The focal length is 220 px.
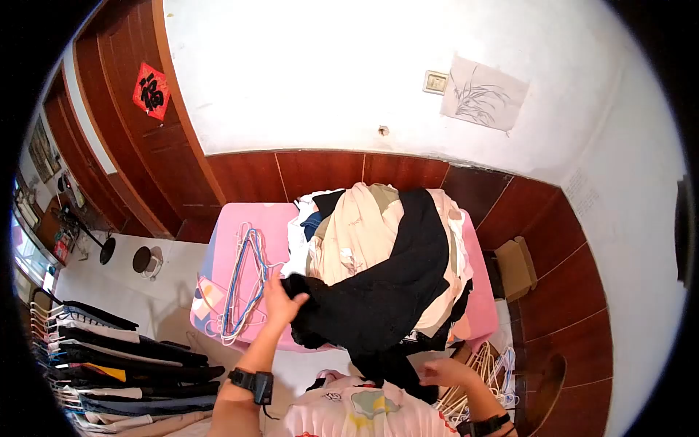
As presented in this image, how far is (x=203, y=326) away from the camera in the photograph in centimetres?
64.3

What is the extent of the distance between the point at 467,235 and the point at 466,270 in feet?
0.738

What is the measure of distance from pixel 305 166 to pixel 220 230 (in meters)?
0.491

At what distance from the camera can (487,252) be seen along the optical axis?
156.6 centimetres

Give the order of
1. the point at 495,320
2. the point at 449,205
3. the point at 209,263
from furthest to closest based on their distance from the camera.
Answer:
the point at 449,205 → the point at 209,263 → the point at 495,320

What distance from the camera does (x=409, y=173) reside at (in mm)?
1009

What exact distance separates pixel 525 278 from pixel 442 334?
1197 mm

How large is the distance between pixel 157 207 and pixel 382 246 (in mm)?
2164

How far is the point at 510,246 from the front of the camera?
1.432 metres

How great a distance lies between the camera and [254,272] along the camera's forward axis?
0.765m

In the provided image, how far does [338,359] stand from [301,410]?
1.326m

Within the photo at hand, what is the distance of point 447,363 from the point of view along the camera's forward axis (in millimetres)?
388

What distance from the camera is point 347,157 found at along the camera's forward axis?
0.945 meters

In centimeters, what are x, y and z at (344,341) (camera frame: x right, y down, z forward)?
(-1.8, 29.8, 55.5)

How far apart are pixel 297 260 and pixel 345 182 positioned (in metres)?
0.488

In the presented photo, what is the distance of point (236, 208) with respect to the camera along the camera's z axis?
0.970 m

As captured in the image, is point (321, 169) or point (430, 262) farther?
point (321, 169)

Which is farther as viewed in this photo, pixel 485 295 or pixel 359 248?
pixel 485 295

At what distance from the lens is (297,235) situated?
0.795 m

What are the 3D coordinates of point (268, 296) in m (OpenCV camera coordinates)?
(-0.190, 0.149, 0.474)

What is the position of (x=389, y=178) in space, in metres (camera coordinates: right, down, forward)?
(0.181, -0.254, 1.037)

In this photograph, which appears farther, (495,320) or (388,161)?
(388,161)

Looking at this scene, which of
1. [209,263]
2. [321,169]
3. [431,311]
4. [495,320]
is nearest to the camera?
[431,311]
